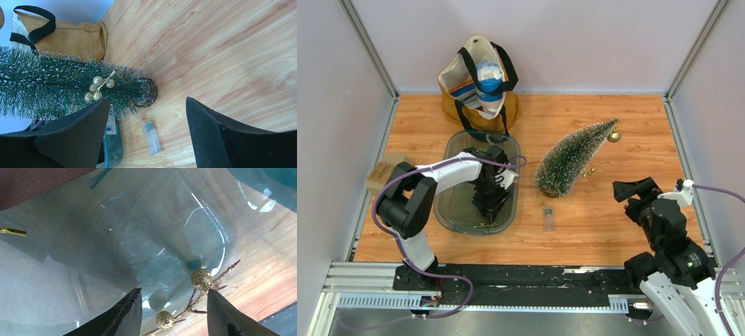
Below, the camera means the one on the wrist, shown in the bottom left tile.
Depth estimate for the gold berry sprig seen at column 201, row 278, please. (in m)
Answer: Looks like 0.159 m.
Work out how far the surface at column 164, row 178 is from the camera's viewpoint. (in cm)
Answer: The depth is 11.0 cm.
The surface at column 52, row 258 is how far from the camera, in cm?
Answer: About 13.2 cm from the camera.
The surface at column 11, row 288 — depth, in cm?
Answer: Roughly 14.2 cm.
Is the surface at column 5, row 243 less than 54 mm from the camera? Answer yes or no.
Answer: No
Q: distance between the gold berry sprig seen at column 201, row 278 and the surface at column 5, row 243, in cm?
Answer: About 10.5 cm, straight-line.
